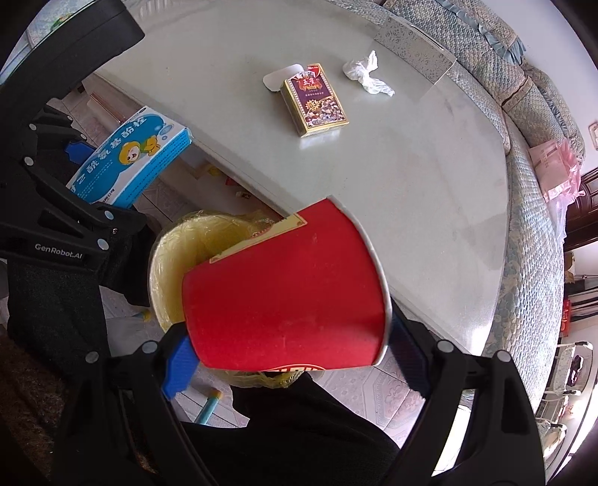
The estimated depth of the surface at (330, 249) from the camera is 9.2 cm.
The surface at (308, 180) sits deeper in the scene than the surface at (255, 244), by 12.5 cm.
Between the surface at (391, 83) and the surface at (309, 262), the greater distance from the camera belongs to the surface at (391, 83).
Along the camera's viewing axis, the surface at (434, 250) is 25.0 cm out.
